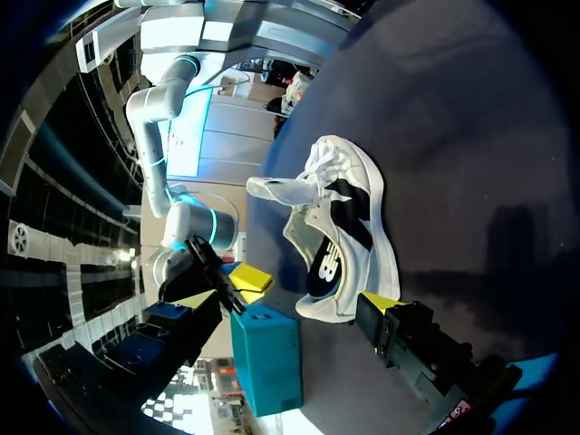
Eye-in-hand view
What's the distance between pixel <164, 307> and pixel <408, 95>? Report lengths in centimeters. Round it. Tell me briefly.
Straight-line distance, pixel <164, 307> to pixel <408, 95>: 33 centimetres.
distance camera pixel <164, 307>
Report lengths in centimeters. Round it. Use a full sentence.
From the look of it, pixel <164, 307> is 7 centimetres from the camera.
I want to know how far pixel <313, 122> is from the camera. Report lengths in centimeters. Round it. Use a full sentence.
From the look of it, pixel <313, 122> is 44 centimetres from the camera.
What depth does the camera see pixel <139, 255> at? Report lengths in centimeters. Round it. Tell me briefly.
The depth of pixel <139, 255> is 477 centimetres.
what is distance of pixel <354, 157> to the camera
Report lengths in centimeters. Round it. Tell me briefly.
Pixel <354, 157> sits 23 centimetres from the camera.
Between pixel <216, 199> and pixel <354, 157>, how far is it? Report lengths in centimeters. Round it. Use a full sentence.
The actual distance between pixel <354, 157> and pixel <216, 199> is close to 215 centimetres.
